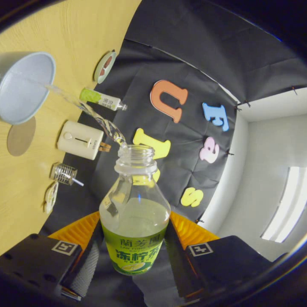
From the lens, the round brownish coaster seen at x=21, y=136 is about 8 inches away.
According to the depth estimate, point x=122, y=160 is 4 inches from the camera.
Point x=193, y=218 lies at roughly 49 inches from the camera.
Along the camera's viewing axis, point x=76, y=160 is 27 inches out.
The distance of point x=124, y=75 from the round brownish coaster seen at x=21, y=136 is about 29 inches.
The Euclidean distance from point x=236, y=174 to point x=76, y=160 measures 71 inches.
